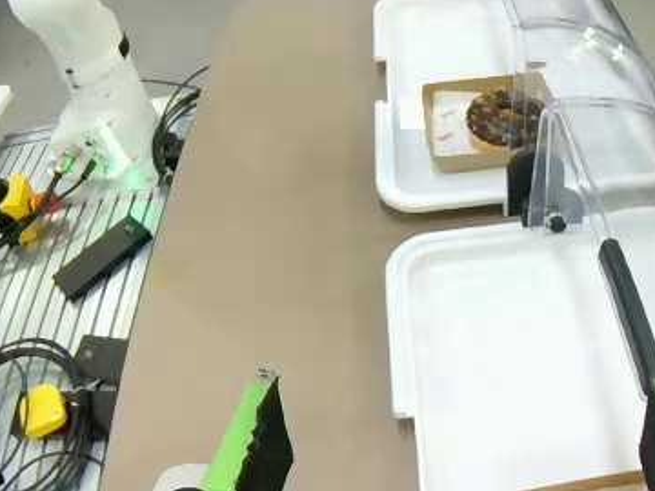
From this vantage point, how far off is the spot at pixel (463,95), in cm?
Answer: 74.5
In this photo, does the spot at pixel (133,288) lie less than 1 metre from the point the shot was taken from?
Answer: yes
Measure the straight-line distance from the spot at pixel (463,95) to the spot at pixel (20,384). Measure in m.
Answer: 0.665
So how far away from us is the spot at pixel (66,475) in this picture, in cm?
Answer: 68.9
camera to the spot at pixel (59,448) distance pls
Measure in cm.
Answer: 71.3
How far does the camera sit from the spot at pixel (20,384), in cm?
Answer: 79.0
